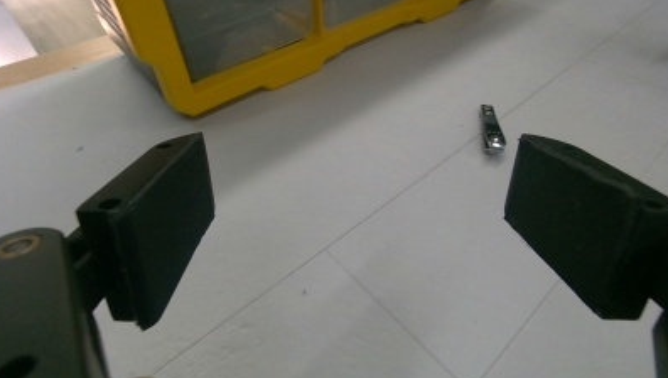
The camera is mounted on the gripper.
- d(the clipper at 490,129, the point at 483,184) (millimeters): 47
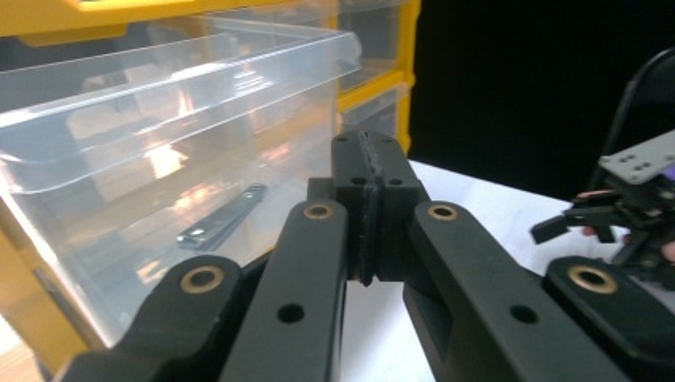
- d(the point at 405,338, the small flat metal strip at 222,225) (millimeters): 219
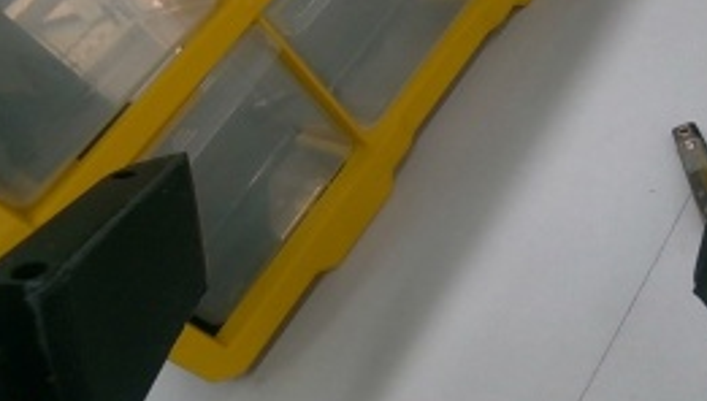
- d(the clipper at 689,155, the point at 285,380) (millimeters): 193
